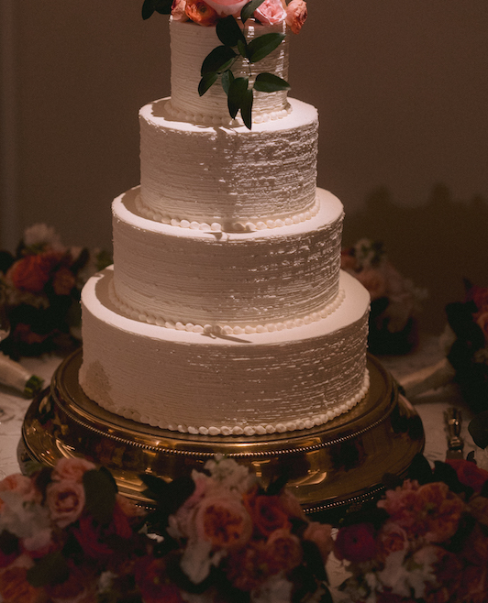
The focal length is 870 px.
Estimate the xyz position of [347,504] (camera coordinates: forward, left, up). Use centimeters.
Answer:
(259, -31, -60)

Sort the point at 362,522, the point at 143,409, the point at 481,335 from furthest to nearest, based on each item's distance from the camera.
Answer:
the point at 481,335 → the point at 143,409 → the point at 362,522

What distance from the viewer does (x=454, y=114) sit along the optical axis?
14.1 ft

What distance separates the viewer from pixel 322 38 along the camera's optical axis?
4330 mm

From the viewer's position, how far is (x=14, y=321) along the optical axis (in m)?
3.83

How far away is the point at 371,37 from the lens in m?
4.28

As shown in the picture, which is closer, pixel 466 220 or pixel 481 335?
pixel 481 335

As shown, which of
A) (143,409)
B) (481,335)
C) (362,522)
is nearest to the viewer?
(362,522)

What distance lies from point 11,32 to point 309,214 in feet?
9.39

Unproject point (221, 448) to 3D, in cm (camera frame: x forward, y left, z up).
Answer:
(257, 7, -44)

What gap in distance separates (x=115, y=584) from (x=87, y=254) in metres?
2.05

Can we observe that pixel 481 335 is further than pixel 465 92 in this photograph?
No

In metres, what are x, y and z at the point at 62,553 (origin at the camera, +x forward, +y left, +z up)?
(2.18, 0.45, -0.63)

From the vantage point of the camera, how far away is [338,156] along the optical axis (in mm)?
4507

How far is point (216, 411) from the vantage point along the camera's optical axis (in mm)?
2639

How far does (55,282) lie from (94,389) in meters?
1.09

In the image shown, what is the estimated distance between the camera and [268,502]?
2.20 metres

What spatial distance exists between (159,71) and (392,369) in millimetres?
2033

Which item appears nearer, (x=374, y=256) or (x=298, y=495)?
(x=298, y=495)

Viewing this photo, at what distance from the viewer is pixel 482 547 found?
7.25 ft

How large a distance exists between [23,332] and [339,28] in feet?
6.99

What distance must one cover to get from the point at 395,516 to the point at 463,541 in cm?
18

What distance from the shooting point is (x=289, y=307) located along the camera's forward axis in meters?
2.70
